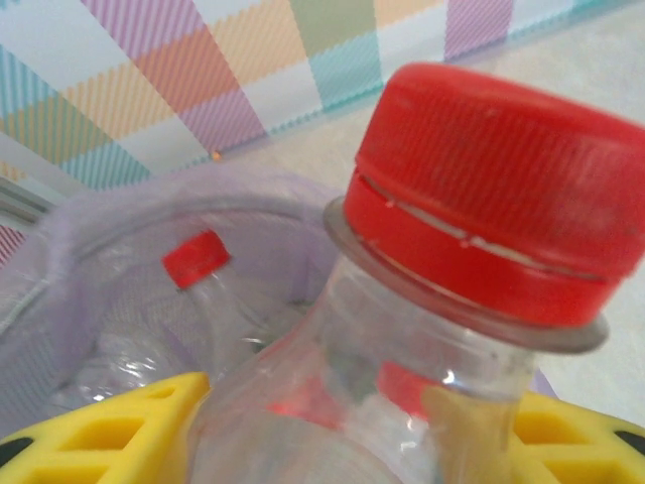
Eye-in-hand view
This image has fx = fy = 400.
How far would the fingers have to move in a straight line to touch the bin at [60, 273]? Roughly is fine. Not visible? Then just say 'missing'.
Approximately 17 cm.
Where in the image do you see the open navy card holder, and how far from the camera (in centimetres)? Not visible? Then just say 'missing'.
missing
